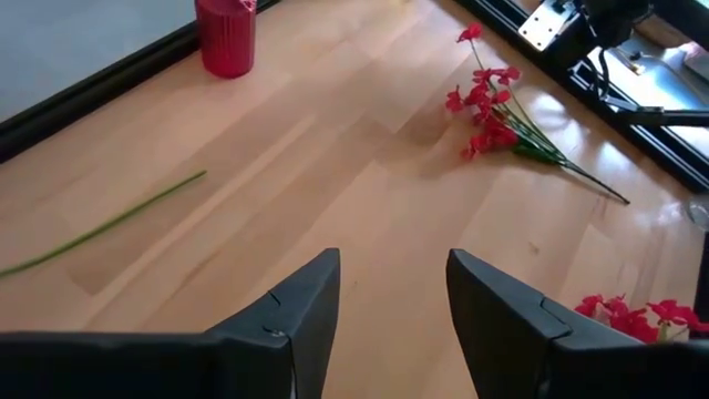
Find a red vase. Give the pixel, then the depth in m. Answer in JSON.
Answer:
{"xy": [224, 34], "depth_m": 0.366}

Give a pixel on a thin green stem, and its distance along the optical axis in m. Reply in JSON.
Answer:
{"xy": [102, 227], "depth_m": 0.318}

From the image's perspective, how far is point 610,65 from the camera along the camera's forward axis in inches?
24.58

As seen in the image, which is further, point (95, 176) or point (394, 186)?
point (394, 186)

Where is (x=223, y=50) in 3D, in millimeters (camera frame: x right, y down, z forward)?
(-144, -163, 381)

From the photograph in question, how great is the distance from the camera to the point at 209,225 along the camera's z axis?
13.59 inches

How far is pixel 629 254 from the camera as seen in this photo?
492mm

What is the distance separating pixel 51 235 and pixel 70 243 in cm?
1.6

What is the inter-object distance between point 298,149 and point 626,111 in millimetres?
528

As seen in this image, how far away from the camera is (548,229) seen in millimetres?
467

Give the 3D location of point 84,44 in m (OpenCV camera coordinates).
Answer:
(-0.287, -0.166, 0.373)

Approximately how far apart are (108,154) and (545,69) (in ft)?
2.06

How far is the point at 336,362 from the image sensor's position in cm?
33.2

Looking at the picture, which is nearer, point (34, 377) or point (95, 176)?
point (34, 377)

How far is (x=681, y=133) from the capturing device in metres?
0.60

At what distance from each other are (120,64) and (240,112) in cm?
12.5

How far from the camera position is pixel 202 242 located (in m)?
0.34

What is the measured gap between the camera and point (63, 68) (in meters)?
0.36

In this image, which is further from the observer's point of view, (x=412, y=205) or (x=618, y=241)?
(x=618, y=241)
